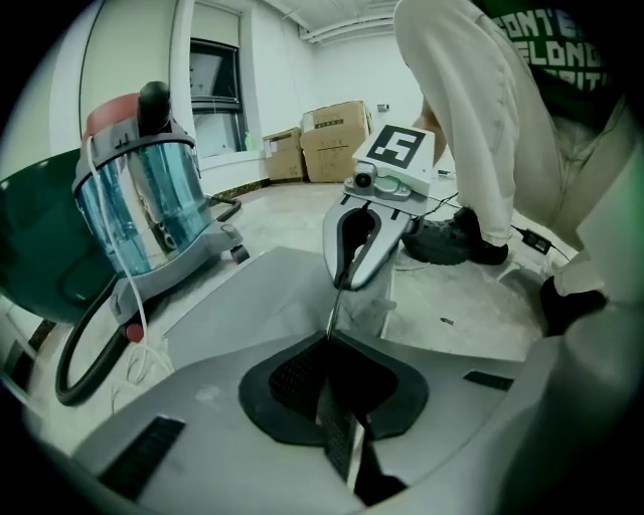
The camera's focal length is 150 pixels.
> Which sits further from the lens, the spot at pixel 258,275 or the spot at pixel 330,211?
The spot at pixel 258,275
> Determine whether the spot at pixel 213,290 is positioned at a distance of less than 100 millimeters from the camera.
Nope
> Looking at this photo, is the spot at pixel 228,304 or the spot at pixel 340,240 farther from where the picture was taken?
The spot at pixel 228,304
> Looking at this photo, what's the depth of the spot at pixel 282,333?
186 millimeters
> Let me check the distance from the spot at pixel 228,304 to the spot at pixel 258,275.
90 millimeters
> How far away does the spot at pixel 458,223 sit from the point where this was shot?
264 millimeters
